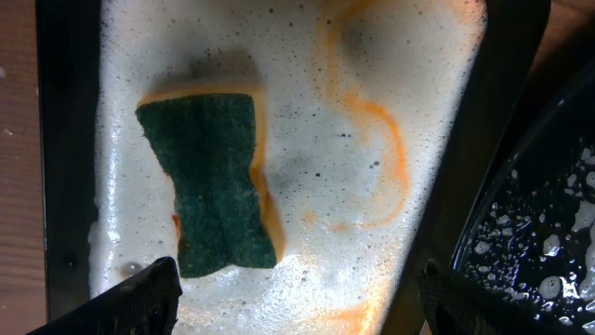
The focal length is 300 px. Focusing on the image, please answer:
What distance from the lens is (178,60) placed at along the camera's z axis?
0.471 feet

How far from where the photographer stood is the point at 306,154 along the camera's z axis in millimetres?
164

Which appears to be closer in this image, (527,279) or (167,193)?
(167,193)

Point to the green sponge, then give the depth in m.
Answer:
(213,181), 0.137 m

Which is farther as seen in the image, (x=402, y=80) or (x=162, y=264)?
(x=402, y=80)

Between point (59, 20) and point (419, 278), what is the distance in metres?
0.237

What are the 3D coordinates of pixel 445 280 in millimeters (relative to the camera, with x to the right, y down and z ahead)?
(39, 30, 81)

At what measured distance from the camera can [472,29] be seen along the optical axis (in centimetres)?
15.4

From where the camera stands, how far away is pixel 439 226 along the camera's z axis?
18.5 cm

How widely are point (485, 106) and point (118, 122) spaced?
0.638 feet

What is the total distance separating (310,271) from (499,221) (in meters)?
0.122

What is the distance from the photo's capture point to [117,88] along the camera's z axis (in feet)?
0.475

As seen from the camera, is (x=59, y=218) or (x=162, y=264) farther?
(x=59, y=218)

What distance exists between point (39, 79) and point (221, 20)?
0.094 meters

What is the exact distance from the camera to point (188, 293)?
182mm

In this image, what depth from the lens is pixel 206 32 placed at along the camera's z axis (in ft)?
0.461

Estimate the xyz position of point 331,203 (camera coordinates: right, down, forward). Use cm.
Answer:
(1.8, 2.0, 17.5)

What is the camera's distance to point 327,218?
0.177 metres
